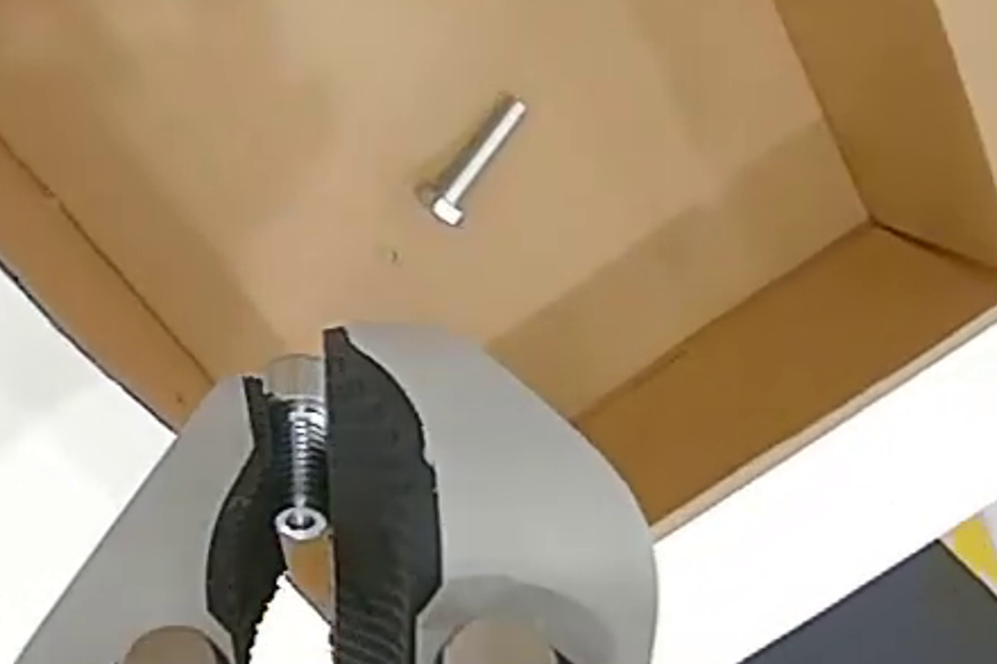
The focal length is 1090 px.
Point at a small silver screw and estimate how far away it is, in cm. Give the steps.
Position in the image: (483, 148)
Edges: (433, 213), (527, 109)
Size in the image = sqrt((527 - 433)^2 + (213 - 109)^2) = 140 px
Actual size ≈ 4.0 cm
Depth = focal length * actual size / size in the image = 1090 * 4.0 / 140 = 31.1 cm
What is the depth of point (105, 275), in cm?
30.7
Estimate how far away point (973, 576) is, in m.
1.036
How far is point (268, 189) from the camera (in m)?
0.316
